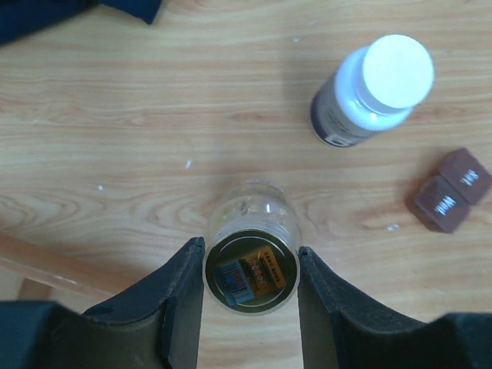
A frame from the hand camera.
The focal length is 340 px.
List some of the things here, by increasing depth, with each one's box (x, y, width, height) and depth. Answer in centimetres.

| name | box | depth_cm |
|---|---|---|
| white pill bottle | [310, 35, 124, 113] | 17.3 |
| brown cube | [412, 175, 58, 58] | 24.4 |

